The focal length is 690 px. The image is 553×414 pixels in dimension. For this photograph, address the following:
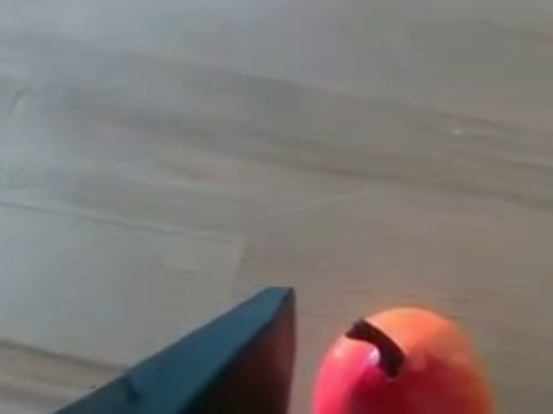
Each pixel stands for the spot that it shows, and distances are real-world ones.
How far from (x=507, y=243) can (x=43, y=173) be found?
0.351 feet

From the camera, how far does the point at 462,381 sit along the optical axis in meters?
0.114

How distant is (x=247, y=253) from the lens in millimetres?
155

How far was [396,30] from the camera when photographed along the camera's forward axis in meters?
0.178

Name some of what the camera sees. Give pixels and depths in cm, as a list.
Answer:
- small orange-red pear (398, 402): 10.8 cm

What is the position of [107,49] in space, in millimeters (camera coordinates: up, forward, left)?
(40, 185, 42)

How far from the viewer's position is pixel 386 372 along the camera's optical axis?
0.108 m

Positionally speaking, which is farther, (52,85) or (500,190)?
(52,85)

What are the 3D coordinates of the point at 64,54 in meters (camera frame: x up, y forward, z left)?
(0.039, 0.185, 0.052)

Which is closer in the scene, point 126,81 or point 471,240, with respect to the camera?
point 471,240

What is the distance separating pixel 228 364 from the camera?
78 mm

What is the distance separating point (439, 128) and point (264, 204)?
46mm

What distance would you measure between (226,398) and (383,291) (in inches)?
2.97

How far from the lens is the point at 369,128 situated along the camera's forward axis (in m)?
0.166

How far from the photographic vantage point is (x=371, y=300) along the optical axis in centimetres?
14.6

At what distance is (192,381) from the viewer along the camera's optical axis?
73mm

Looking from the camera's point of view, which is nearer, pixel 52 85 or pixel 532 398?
pixel 532 398

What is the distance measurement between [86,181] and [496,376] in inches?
3.99
